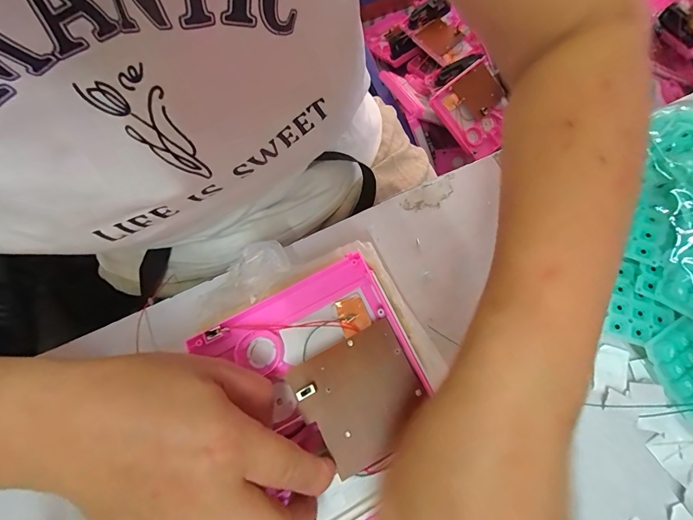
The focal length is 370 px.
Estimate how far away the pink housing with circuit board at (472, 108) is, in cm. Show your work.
Opposite edges: (447, 82), (499, 149)
Real size ≈ 14.2 cm
Size in the image = sqrt((499 - 447)^2 + (149 - 82)^2) = 85 px
Distance = focal length * real size / size in the image = 370 * 14.2 / 85 = 61.8 cm
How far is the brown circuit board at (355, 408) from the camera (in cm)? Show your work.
Opposite edges: (329, 347), (390, 455)
Real size ≈ 8.0 cm
Size in the image = sqrt((390 - 329)^2 + (455 - 347)^2) = 124 px
Distance = focal length * real size / size in the image = 370 * 8.0 / 124 = 23.9 cm
